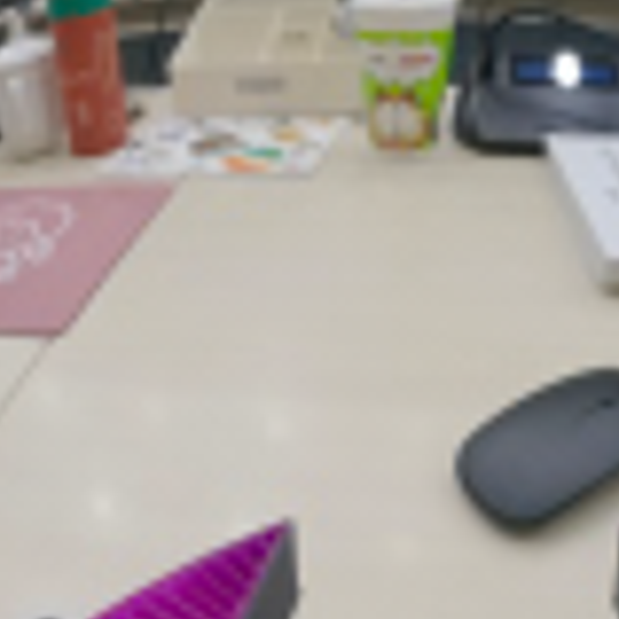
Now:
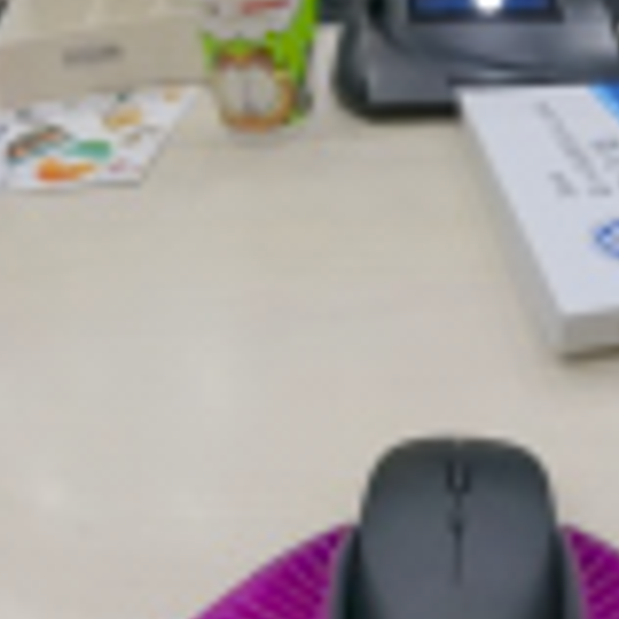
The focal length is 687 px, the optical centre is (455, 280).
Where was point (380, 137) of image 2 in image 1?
[487, 163]
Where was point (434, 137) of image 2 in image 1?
[527, 165]
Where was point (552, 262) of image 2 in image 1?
[602, 233]
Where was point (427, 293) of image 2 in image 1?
[520, 253]
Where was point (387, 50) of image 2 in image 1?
[493, 104]
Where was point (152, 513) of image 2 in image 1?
[343, 351]
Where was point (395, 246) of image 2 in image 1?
[499, 227]
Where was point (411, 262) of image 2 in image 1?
[510, 236]
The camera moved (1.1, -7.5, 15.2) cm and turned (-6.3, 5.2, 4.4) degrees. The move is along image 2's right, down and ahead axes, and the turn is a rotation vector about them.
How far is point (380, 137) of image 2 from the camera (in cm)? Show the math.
In image 1: (487, 163)
Lens distortion: small
Corrected for the turn = (487, 163) rotated by (6.3, -5.2, -4.4) degrees = (412, 84)
Disparity in y = 84 - 137 = -53 px
Pixels from centre = 84 - 280 = -196 px
Depth = (focal length * move down - pixels from centre * move ahead) / disparity = (687 * (-7.5) - (-196) * 15.2) / (-53) = (-5152.5 - (-2979.2)) / (-53) = -2173.3 / (-53) = 41.0 cm
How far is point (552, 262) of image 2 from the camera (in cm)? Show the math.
In image 1: (602, 233)
Lens distortion: small
Corrected for the turn = (602, 233) rotated by (6.3, -5.2, -4.4) degrees = (533, 149)
Disparity in y = 149 - 262 = -113 px
Pixels from centre = 149 - 280 = -131 px
Depth = (focal length * move down - pixels from centre * move ahead) / disparity = (687 * (-7.5) - (-131) * 15.2) / (-113) = (-5152.5 - (-1991.2)) / (-113) = -3161.3 / (-113) = 28.0 cm
